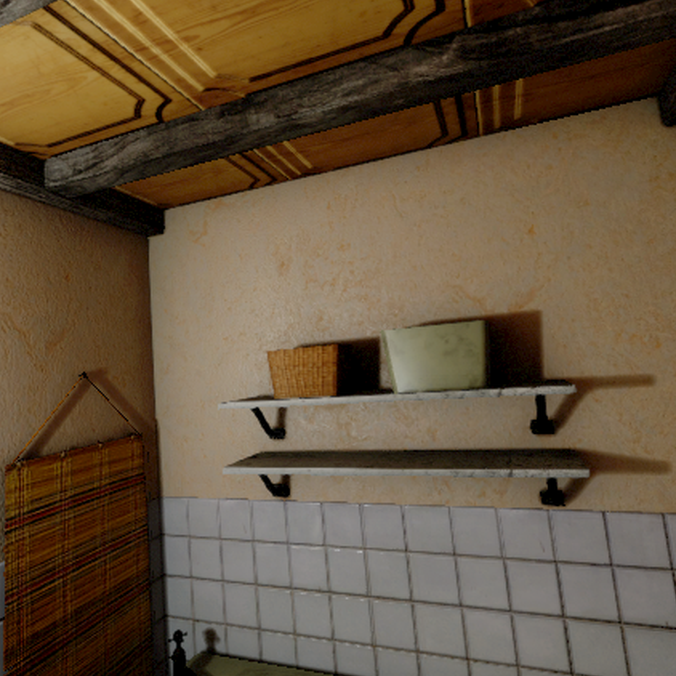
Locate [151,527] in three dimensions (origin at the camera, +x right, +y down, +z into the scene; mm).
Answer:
(-912, 911, 2463)

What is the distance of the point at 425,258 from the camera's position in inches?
86.1

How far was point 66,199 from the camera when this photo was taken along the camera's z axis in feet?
6.38

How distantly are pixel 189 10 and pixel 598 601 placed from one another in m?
2.28

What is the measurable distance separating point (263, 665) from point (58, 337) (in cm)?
166

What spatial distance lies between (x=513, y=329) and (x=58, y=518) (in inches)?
74.5

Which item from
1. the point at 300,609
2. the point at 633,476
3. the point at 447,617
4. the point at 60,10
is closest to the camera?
the point at 60,10

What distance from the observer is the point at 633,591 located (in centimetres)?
197

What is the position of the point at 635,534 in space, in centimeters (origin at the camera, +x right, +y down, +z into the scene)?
(101, 66, 197)

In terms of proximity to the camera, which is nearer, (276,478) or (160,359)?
(276,478)

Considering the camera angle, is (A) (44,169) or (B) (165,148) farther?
(A) (44,169)

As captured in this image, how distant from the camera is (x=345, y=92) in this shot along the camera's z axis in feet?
4.86

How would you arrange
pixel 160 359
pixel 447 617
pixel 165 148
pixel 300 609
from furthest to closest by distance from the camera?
pixel 160 359
pixel 300 609
pixel 447 617
pixel 165 148

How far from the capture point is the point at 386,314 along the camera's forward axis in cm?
223

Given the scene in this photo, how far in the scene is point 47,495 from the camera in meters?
1.85

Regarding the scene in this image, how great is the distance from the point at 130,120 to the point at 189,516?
71.5 inches

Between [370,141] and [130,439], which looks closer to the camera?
[370,141]

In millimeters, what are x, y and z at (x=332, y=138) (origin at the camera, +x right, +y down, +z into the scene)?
(-28, -786, 1965)

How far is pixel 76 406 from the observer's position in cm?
205

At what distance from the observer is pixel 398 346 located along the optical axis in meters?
1.91

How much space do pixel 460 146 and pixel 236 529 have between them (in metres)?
1.96

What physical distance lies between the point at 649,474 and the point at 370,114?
5.10 ft

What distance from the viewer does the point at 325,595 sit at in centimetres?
228
